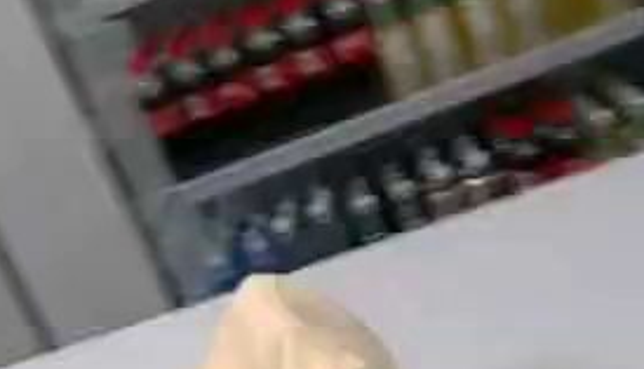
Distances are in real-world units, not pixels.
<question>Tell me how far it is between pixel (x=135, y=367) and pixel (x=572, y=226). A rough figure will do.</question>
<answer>34 centimetres</answer>
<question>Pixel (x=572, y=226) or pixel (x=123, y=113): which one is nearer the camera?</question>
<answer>Pixel (x=572, y=226)</answer>
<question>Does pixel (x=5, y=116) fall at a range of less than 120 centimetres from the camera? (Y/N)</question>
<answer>N</answer>
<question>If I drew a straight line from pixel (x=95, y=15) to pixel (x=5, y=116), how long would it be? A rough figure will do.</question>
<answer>80 centimetres</answer>
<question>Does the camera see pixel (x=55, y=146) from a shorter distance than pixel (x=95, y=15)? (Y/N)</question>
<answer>N</answer>
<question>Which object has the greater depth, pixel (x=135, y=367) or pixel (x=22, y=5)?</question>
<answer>Pixel (x=22, y=5)</answer>
